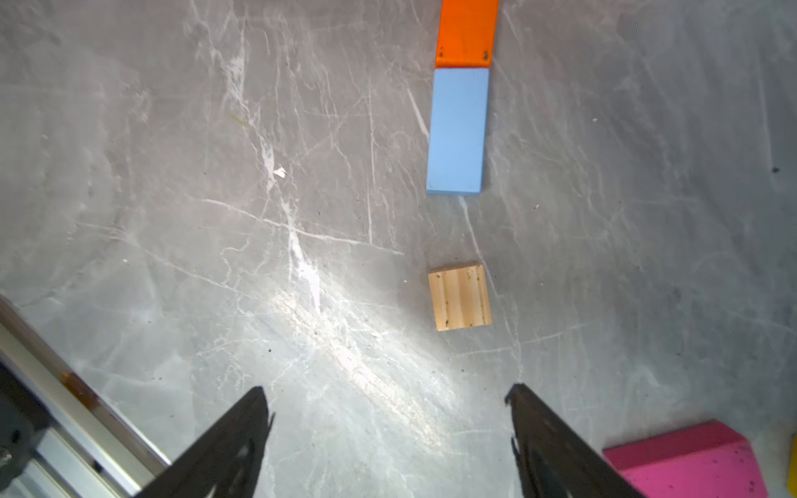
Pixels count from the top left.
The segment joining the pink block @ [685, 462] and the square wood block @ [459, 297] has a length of 13.4 centimetres.
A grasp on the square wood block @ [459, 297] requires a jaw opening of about 2.9 centimetres.
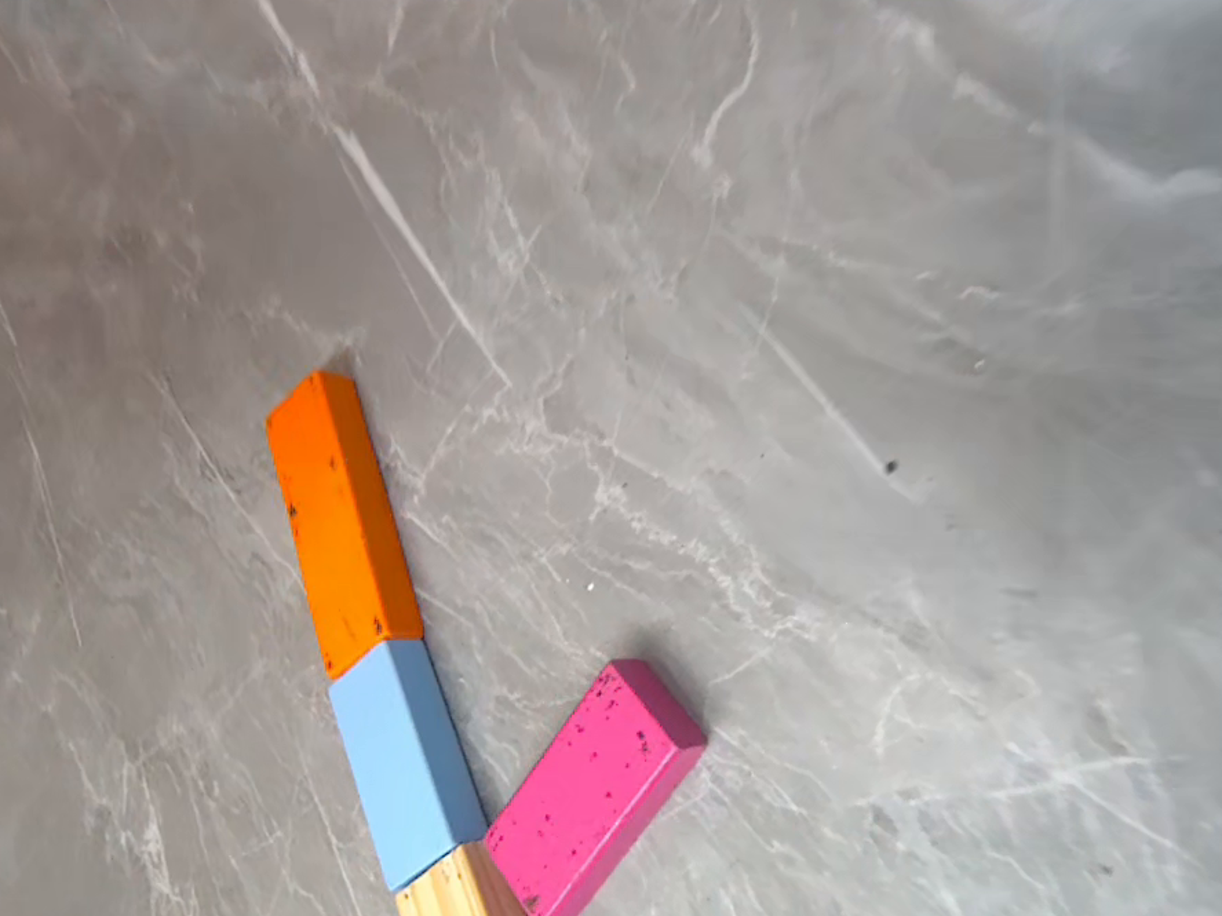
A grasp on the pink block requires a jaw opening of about 3.1 centimetres.
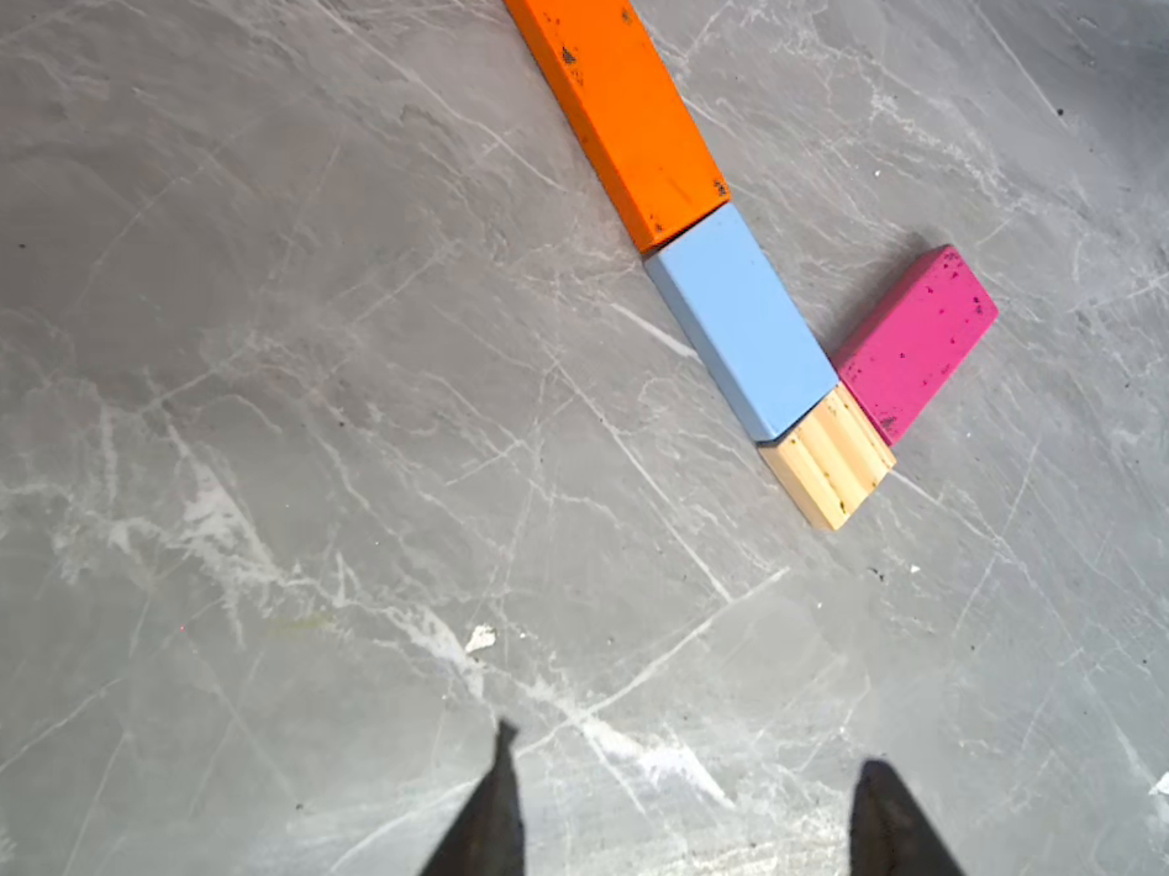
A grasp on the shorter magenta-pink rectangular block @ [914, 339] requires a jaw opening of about 3.2 centimetres.
